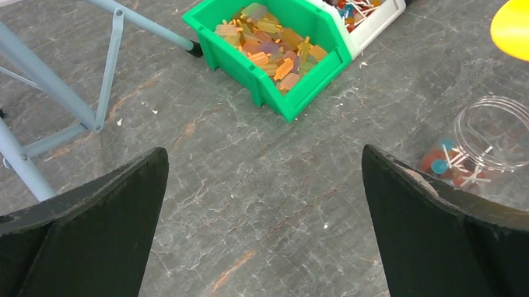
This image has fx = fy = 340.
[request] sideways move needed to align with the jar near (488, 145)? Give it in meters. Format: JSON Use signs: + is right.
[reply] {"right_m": 0.257}
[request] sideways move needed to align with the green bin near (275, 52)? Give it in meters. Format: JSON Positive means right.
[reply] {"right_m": 0.014}
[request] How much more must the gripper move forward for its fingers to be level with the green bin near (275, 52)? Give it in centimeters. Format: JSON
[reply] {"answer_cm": 26.6}
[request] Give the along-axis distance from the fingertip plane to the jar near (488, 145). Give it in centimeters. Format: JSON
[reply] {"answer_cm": 13.0}
